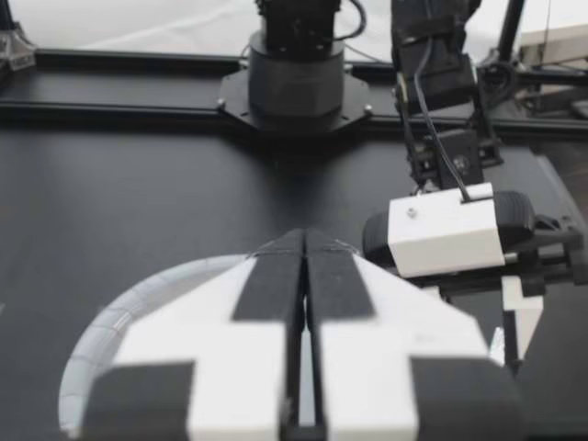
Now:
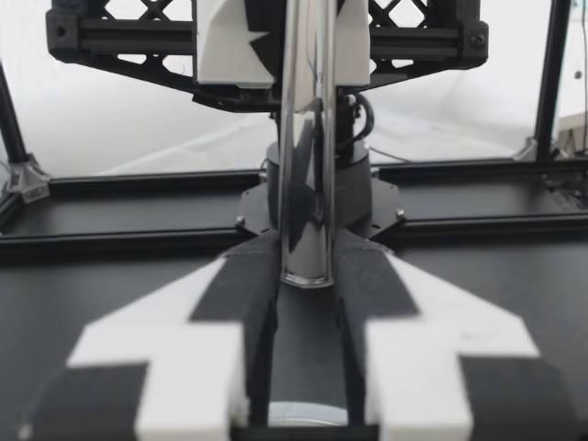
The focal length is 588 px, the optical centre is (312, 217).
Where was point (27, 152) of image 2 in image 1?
[13, 20]
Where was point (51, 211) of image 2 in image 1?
[37, 80]
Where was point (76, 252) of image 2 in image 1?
[66, 120]
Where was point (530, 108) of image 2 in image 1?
[498, 20]
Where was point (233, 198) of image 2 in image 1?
[214, 82]
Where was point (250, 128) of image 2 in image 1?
[232, 14]
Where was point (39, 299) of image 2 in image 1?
[35, 159]
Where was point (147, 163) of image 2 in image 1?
[130, 41]
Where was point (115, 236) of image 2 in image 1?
[103, 108]
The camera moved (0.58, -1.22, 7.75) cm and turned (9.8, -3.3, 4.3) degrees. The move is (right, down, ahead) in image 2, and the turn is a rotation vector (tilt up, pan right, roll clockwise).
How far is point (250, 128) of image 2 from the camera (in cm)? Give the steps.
Same point in image 1: (232, 14)
Lens distortion: small
Without the rotation = (232, 14) rotated by (-9.8, 3.3, -4.3) degrees = (258, 127)
Disparity in x = 258 − 250 = 8 px, too small to triangulate
Estimated depth ≈ 104.5 cm
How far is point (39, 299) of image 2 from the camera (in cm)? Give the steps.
Same point in image 1: (35, 159)
Lens distortion: small
Without the rotation = (35, 159) rotated by (-9.8, 3.3, -4.3) degrees = (75, 279)
Disparity in x = 75 − 39 = 36 px
Pixels from centre = 75 − 312 = -237 px
Depth = (focal length × move right − pixels from centre × move ahead) ÷ disparity = (588 × 0.58 − (-237) × 7.75) ÷ 36 = (341.04 − (-1836.75)) ÷ 36 = 2177.79 ÷ 36 = 60.5 cm
